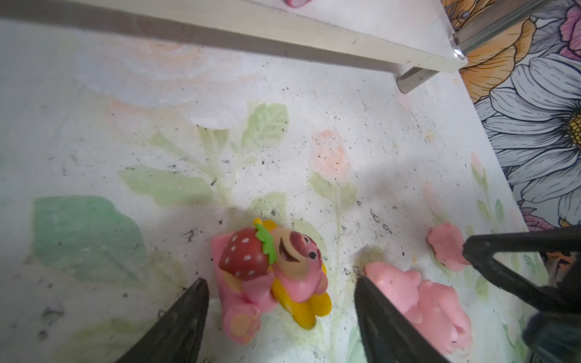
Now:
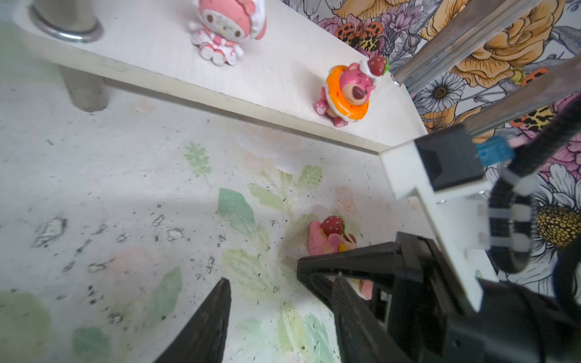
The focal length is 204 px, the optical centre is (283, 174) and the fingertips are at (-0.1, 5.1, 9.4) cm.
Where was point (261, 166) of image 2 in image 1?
[153, 126]
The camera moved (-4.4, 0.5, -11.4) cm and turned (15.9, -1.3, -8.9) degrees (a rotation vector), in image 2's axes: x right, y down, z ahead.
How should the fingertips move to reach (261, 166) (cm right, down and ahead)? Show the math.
Match in image 1: (153, 126)
Lens distortion: small
Without the rotation = (153, 126) rotated by (-15.9, 1.3, 8.9) degrees = (168, 165)
Parallax in x = 168 - 261 = -93 px
Pixels from centre = 168 - 283 = -115 px
Depth = (focal length × move right - pixels from centre × move ahead) / parallax = (204 × (-4.4) - (-115) × (-11.4)) / (-93) = (-897.6 - 1311) / (-93) = -2208.6 / (-93) = 23.7 cm
Right of the camera = (x - centre x) × depth / focal length = (261 - 283) × 23.7 / 204 = -2.6 cm
Down from the camera = (y - centre y) × depth / focal length = (166 - 174) × 23.7 / 204 = -0.9 cm
From the fingertips = (right, down, depth) - fingertips = (-2.6, -0.9, 23.7) - (-0.1, 5.1, 9.4) = (-2.5, -6.0, 14.3) cm
Between the fingers? no
